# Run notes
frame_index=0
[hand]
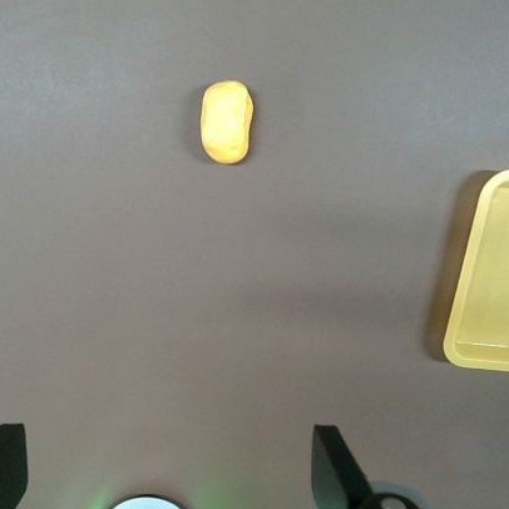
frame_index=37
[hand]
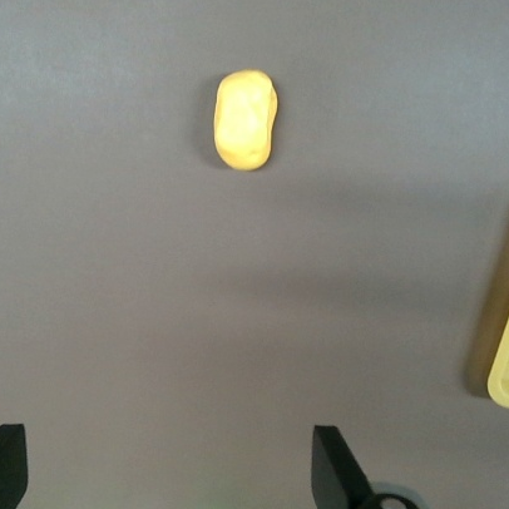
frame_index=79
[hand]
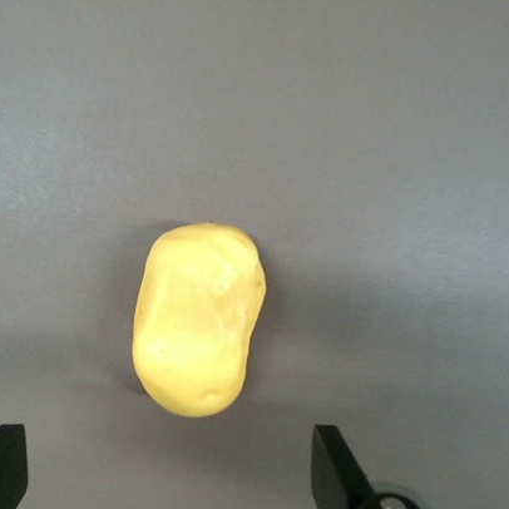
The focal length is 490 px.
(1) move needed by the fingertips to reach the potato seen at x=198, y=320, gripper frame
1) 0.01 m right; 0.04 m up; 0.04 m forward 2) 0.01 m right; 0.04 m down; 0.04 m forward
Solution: 1
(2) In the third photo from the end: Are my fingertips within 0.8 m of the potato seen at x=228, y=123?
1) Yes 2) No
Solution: 1
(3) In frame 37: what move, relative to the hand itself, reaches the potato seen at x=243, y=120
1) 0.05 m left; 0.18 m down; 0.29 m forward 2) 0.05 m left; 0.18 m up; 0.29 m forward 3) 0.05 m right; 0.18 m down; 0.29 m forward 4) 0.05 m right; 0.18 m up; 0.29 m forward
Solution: 4
